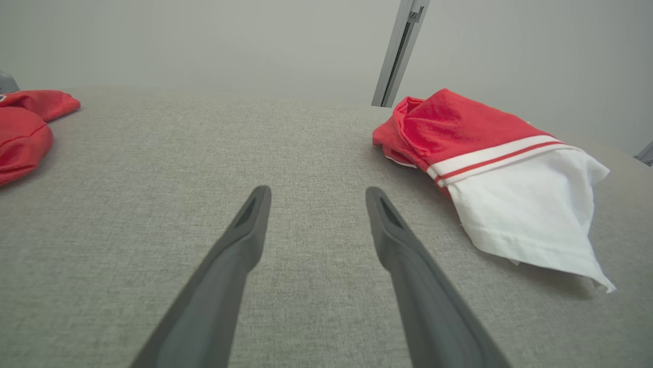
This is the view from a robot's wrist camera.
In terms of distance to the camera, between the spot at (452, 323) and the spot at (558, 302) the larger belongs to the spot at (558, 302).
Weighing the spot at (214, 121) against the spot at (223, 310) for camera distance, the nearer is the spot at (223, 310).
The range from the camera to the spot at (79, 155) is 21.0 cm.
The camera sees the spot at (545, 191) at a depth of 18.9 cm.
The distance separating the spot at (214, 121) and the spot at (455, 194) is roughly 25.8 cm.
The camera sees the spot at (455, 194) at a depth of 19.3 cm.
